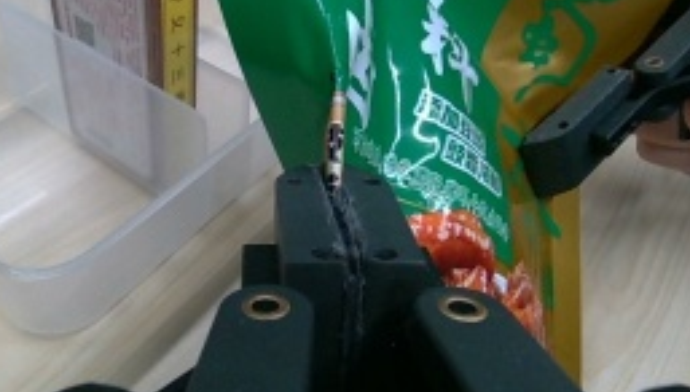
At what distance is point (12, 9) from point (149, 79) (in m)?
0.09

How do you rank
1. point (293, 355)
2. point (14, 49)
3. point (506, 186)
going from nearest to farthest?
point (293, 355)
point (506, 186)
point (14, 49)

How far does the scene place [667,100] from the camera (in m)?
0.18

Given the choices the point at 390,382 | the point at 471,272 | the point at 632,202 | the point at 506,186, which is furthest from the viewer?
the point at 632,202

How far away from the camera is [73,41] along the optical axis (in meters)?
0.22

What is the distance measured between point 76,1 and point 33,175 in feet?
0.29

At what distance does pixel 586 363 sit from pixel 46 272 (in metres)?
0.21

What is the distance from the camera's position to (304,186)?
10.1 centimetres

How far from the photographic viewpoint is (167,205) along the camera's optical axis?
19.8cm

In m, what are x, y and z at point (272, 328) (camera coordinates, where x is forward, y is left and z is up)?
(0.067, 0.008, -0.015)

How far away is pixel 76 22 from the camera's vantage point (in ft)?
0.72

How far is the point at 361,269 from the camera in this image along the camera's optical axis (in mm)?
80

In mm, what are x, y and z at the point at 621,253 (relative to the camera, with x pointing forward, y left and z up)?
(296, -131, -27)

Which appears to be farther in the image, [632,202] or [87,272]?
[632,202]

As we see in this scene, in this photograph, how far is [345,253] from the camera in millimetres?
83

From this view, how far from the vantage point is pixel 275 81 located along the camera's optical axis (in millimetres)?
128

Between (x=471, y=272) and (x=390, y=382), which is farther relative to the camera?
(x=471, y=272)

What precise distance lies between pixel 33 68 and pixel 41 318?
128mm

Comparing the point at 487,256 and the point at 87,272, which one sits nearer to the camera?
the point at 487,256

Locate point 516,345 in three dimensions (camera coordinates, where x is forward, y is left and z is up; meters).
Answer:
(0.067, -0.018, -0.016)

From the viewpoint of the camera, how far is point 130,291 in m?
0.22

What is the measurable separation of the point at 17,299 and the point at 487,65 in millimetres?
162

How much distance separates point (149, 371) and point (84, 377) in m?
0.02
